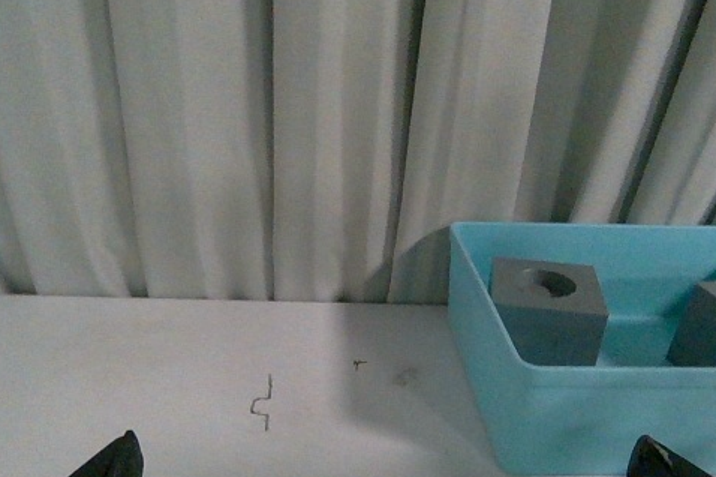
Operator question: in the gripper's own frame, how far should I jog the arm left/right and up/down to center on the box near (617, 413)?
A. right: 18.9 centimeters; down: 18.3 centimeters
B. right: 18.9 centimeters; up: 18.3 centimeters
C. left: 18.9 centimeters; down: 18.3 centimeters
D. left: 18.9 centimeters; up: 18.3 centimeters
A. right: 18.9 centimeters; down: 18.3 centimeters
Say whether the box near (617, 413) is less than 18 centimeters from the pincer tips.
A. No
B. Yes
A. No
